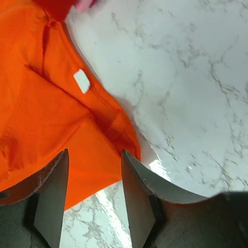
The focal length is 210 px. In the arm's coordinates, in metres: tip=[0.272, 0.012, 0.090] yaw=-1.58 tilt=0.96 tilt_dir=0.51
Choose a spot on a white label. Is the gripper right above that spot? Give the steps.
White label: pixel (81, 80)
Going straight down, the gripper lands at: (136, 142)
Error right in the picture ≈ -0.066 m
Error up in the picture ≈ 0.066 m
Picture right, in the arm's axes = (cos(yaw), sin(yaw)) = (cos(-1.58), sin(-1.58)) = (-0.009, -1.000)
Picture up, in the arm's axes = (-sin(yaw), cos(yaw)) = (1.000, -0.009)
Move = error right × picture right + error up × picture up = -0.066 × (-0.009, -1.000) + 0.066 × (1.000, -0.009) = (0.067, 0.065) m
Target = tip + move = (0.272, 0.012) + (0.067, 0.065) = (0.339, 0.077) m
Distance to move = √(0.067² + 0.065²) = 0.093 m
Lined up (within 0.02 m)? 0.093 ≥ 0.02, so no
